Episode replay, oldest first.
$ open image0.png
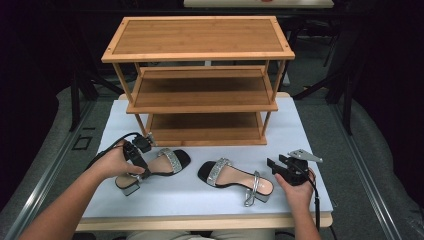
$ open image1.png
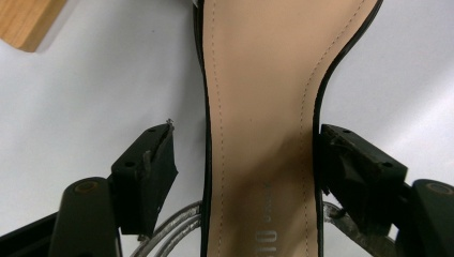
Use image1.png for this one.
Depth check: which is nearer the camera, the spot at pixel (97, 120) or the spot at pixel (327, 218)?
The spot at pixel (327, 218)

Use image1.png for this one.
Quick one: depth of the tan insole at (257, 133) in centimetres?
10.1 cm

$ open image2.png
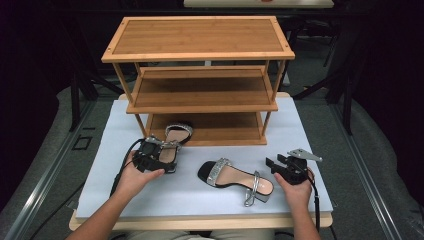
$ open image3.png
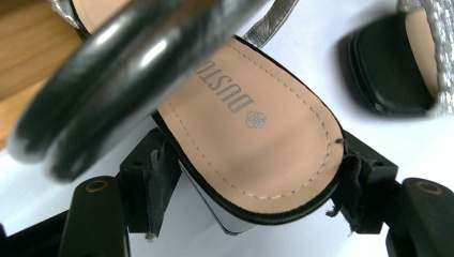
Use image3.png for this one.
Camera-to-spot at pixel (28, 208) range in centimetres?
12.8 cm

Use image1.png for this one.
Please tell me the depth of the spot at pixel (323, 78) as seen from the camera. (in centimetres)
9.5 cm

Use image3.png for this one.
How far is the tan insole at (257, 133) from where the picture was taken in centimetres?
8.0 cm

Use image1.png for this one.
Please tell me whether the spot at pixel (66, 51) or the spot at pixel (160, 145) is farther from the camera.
The spot at pixel (66, 51)

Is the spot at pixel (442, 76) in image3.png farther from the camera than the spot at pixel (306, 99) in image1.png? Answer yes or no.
Yes

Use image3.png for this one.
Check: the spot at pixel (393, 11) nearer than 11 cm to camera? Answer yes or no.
No

